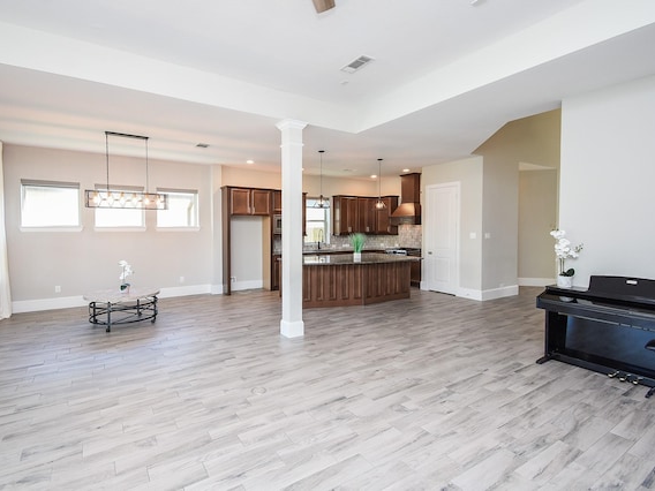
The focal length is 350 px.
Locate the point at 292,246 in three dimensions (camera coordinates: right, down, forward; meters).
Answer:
(-0.48, 0.01, 4.67)

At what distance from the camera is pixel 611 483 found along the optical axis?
2.03 meters

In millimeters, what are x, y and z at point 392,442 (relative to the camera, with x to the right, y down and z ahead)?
(436, 1329, 2372)

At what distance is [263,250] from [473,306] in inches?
188

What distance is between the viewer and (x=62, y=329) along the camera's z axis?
16.0 ft

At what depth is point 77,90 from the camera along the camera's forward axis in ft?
11.4

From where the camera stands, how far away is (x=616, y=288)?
11.8ft

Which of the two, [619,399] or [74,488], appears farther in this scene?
[619,399]

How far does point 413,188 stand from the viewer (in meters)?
8.85

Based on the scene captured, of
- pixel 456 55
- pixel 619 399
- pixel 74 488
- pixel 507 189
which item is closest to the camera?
pixel 74 488

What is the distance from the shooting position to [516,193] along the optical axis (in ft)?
25.4

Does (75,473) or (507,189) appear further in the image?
(507,189)

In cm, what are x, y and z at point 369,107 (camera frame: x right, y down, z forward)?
(59, -196, 498)

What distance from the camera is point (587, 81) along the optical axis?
3.55 metres

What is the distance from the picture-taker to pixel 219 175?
7773 millimetres

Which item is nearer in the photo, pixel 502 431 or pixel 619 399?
pixel 502 431

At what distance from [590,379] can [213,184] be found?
714 centimetres

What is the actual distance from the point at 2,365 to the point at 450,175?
7.99m

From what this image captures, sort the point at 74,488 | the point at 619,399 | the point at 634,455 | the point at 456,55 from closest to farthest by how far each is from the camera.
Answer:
the point at 74,488, the point at 634,455, the point at 619,399, the point at 456,55

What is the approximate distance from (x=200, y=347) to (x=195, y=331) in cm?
72

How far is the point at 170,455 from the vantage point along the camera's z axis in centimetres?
218

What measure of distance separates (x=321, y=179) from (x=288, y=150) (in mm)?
4721

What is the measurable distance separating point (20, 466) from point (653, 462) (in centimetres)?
388
